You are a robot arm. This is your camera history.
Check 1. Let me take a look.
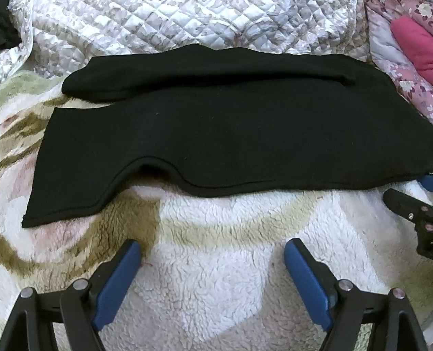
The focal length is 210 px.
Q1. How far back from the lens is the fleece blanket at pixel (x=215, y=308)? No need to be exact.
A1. ~90 millimeters

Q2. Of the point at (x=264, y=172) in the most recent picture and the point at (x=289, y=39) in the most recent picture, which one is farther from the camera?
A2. the point at (x=289, y=39) in the most recent picture

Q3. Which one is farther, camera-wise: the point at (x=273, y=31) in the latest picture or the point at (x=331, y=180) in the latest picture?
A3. the point at (x=273, y=31) in the latest picture

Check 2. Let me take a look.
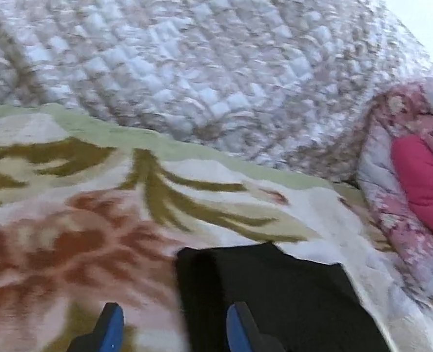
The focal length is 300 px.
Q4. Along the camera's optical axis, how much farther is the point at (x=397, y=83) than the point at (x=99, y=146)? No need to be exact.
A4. ~213 millimeters

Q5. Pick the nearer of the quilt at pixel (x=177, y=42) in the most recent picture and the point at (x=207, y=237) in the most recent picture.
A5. the point at (x=207, y=237) in the most recent picture

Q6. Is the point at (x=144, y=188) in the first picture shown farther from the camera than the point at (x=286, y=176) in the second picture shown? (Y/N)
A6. N

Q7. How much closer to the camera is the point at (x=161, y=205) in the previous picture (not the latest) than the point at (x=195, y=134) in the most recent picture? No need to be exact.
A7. 380 millimeters

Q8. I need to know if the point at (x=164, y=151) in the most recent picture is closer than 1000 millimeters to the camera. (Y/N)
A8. Y

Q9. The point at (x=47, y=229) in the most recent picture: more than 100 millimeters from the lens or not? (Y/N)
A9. Y

